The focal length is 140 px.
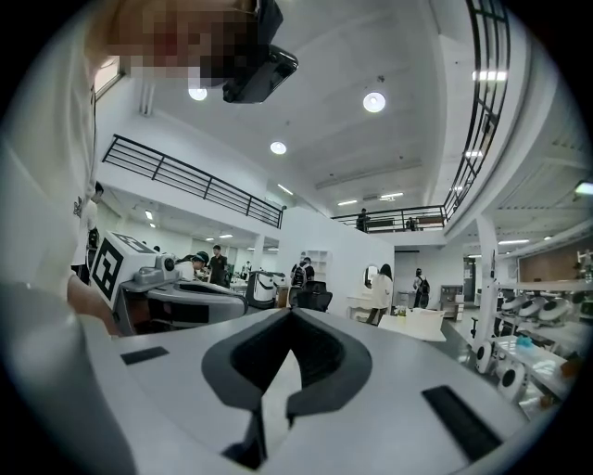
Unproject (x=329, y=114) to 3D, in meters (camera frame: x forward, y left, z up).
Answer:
(3.559, -1.159, 4.056)

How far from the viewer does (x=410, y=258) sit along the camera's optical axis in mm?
4409

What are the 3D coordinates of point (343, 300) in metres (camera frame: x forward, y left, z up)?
(3.446, -1.322, -1.588)

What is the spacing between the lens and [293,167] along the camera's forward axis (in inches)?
248.48

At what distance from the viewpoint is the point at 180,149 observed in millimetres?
3245

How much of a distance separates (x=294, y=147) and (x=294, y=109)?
1572 mm

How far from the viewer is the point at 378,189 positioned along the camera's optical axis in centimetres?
659.7

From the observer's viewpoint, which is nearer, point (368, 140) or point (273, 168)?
point (368, 140)

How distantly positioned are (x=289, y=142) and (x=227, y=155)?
7.951 ft

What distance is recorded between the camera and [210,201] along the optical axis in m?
3.603

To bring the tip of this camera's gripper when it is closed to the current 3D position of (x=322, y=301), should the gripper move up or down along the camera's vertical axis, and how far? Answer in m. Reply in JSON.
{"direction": "down", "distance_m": 0.854}

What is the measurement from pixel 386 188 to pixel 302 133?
5129mm

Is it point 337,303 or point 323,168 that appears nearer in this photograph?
point 337,303

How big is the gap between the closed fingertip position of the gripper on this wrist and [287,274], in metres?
4.878

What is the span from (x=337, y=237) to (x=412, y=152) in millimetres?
4759

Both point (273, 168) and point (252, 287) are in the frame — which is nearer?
point (252, 287)

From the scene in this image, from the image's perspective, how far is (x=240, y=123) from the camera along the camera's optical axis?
402.5 centimetres

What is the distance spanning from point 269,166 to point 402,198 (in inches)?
289.21

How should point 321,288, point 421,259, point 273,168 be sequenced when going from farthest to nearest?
point 273,168
point 421,259
point 321,288

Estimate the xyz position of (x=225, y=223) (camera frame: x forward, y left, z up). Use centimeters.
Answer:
(394.5, 202.9, 51.4)

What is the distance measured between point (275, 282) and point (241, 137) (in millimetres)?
5400

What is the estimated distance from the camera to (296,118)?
3831 millimetres

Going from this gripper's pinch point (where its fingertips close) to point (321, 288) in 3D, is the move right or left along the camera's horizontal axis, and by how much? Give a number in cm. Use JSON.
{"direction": "right", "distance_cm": 42.2}

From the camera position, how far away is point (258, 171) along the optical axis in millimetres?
5428

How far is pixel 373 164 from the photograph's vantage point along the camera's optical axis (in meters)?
5.206

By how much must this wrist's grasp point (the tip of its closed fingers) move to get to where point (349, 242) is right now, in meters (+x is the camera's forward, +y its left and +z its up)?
(3.618, -1.566, -0.012)

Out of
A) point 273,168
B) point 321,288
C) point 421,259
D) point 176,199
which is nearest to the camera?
point 321,288
